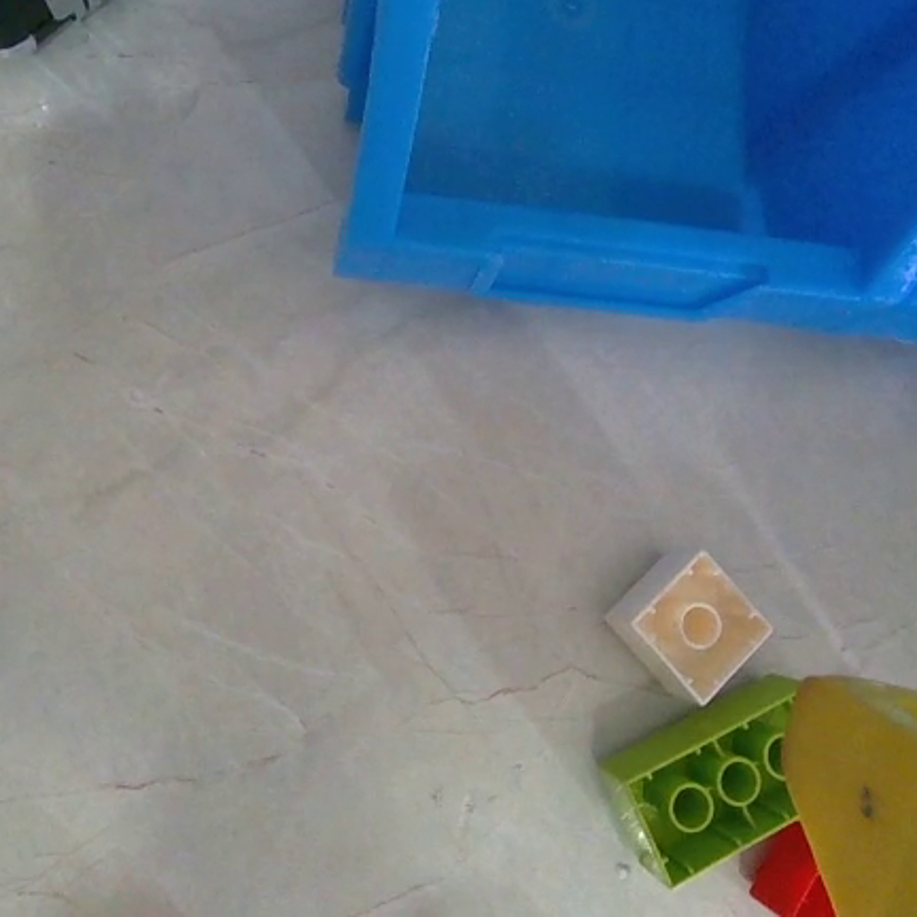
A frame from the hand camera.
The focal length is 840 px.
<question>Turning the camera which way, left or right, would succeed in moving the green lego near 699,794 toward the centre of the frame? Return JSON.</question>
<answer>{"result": "right"}</answer>
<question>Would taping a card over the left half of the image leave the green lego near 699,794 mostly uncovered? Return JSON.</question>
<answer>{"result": "yes"}</answer>
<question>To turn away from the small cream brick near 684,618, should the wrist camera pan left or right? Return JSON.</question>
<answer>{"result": "left"}</answer>
